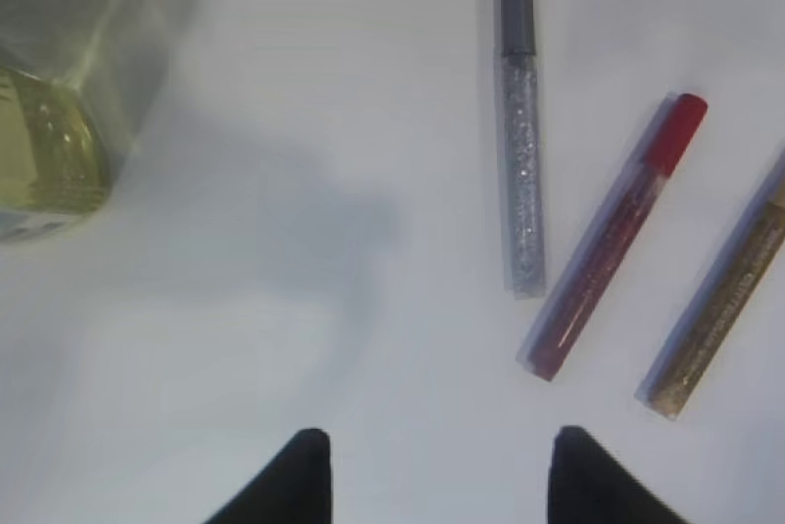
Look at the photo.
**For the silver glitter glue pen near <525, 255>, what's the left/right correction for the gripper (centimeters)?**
3.7 right

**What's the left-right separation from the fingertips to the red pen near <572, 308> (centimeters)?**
5.6 right

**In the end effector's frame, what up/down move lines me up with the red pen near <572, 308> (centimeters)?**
3.0 down

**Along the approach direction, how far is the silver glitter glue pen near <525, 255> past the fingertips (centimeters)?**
16.7

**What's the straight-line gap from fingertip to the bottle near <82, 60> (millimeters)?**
251

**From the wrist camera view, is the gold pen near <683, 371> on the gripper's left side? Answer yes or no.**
no

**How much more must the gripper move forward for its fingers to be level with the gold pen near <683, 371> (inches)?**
5.8

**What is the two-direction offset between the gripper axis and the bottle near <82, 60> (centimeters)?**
14.8 left, then 6.6 up

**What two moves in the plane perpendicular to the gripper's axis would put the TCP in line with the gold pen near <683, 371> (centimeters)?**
10.3 right, then 5.5 down

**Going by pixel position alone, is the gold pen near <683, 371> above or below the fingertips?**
above

